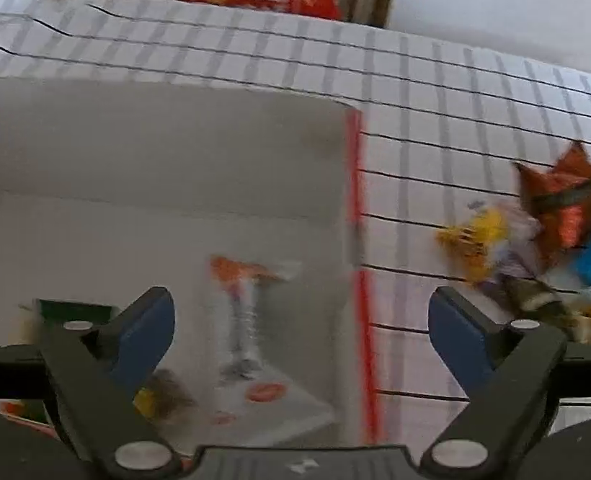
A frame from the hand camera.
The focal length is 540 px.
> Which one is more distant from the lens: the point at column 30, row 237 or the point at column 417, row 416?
the point at column 30, row 237
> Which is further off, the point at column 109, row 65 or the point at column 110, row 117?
the point at column 109, row 65
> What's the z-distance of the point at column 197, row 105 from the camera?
~32.2 centimetres
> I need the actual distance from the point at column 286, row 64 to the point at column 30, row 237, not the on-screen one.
~29.7 centimetres
